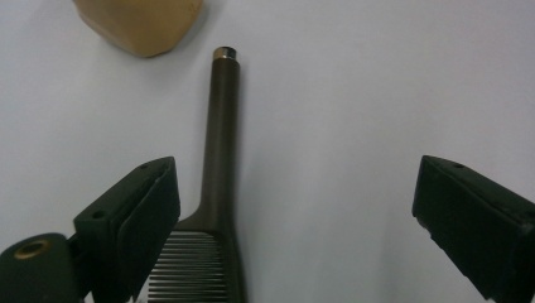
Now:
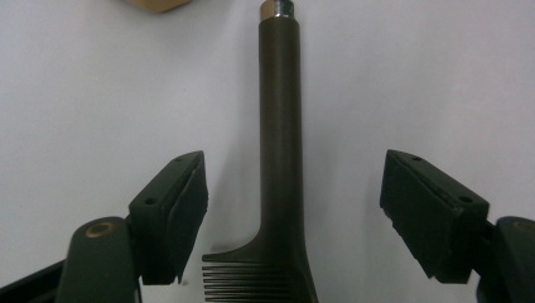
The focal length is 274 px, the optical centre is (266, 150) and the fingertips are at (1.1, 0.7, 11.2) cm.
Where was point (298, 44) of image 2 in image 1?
[238, 77]
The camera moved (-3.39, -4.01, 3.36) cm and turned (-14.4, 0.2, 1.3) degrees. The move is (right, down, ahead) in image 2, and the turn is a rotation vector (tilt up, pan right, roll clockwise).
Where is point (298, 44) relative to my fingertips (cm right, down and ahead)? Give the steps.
Same point in image 1: (238, 77)
Lens distortion: small
Corrected for the turn = (238, 77) rotated by (14.4, -0.2, -1.3) degrees = (231, -3)
Disparity in x = 231 − 298 = -67 px
Pixels from centre = 231 − 266 = -35 px
Depth = (focal length × move right − pixels from centre × move ahead) / disparity = (274 × (-3.39) − (-35) × 3.36) / (-67) = (-928.86 − (-117.6)) / (-67) = -811.26 / (-67) = 12.1 cm
Right of the camera = (x − centre x) × depth / focal length = (298 − 266) × 12.1 / 274 = 1.4 cm
Down from the camera = (y − centre y) × depth / focal length = (44 − 150) × 12.1 / 274 = -4.7 cm
From the fingertips = (right, down, depth) − fingertips = (1.4, -4.7, 12.1) − (1.1, 0.7, 11.2) = (0.3, -5.4, 0.9) cm
Between the fingers? no
